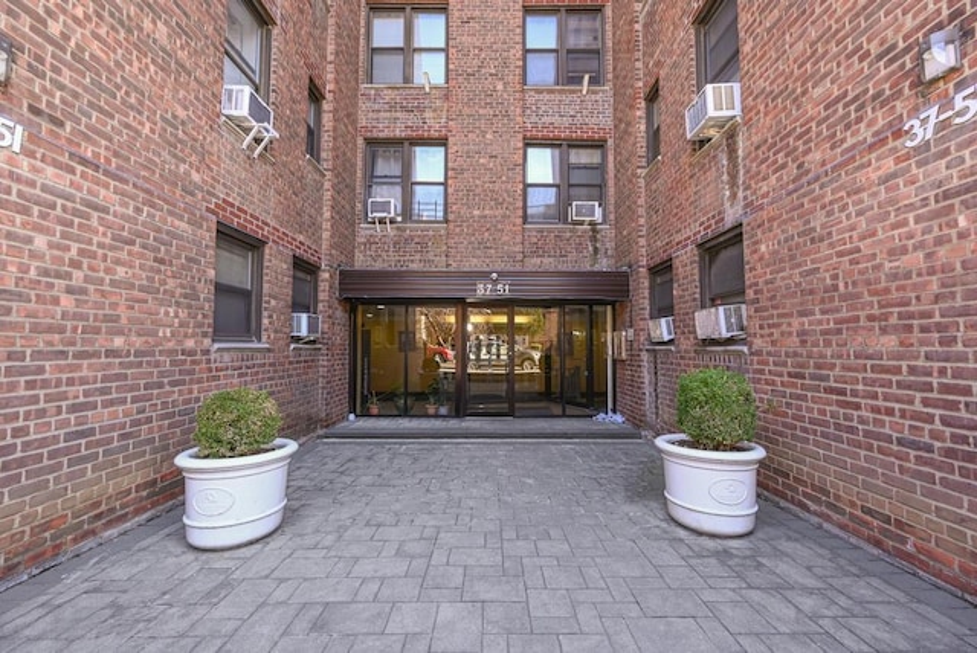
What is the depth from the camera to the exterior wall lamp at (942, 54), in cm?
248.8
